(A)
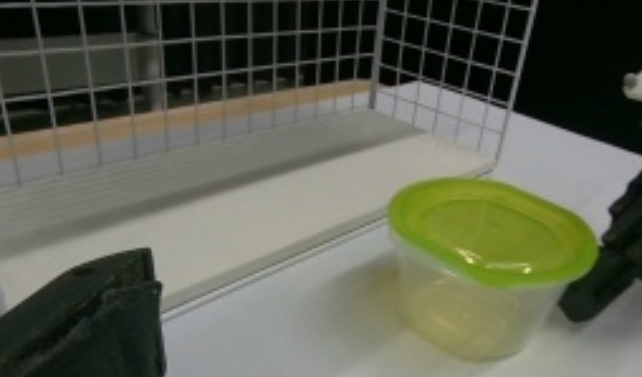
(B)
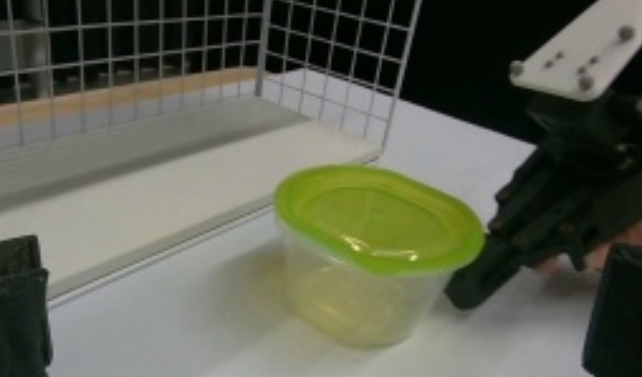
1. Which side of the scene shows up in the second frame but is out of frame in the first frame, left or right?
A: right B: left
A
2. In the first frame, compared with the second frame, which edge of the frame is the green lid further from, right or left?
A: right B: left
B
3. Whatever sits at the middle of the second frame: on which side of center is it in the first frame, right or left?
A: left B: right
B
